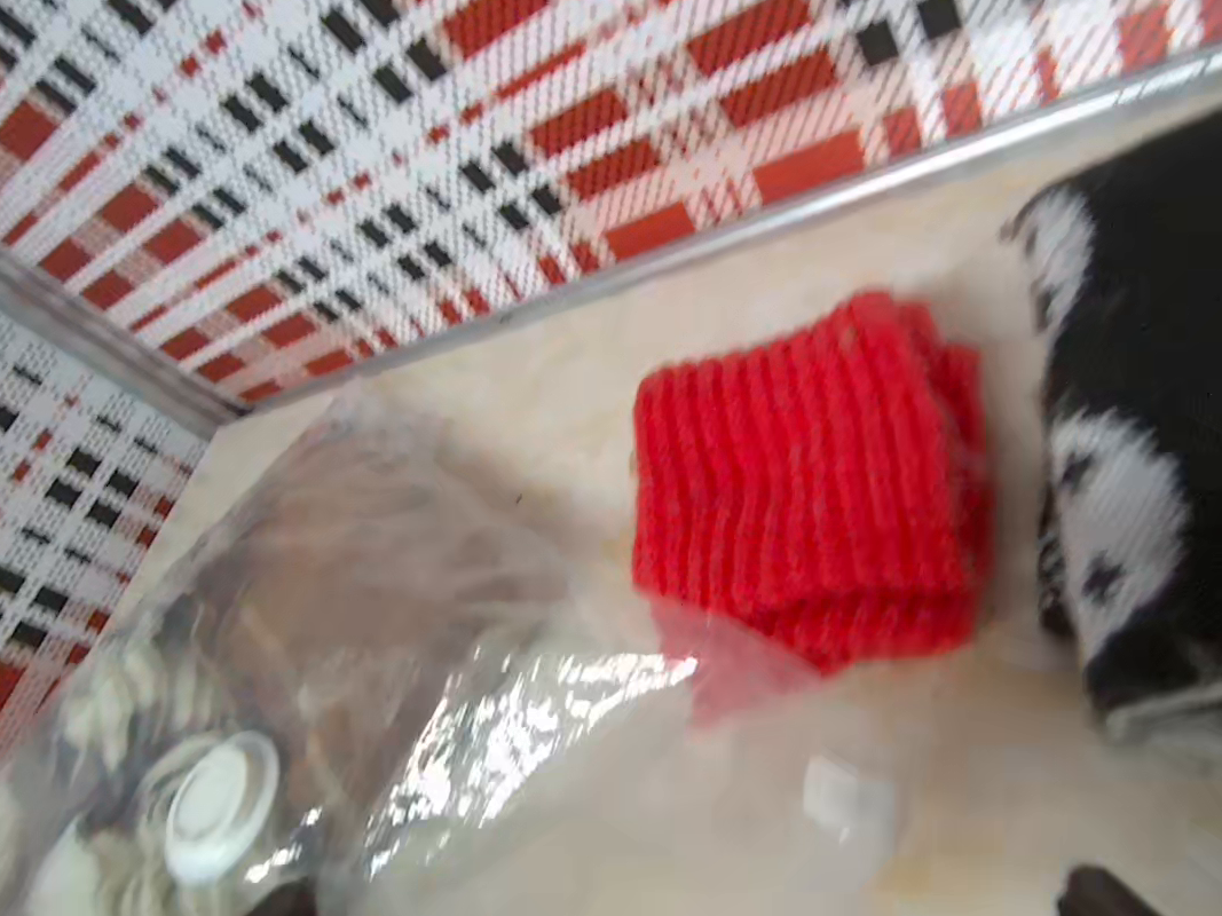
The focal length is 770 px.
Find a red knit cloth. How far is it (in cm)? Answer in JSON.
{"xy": [816, 513], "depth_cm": 24.4}
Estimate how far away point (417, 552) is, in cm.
34.1
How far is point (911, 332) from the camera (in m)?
0.262
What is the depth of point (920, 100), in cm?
39.7
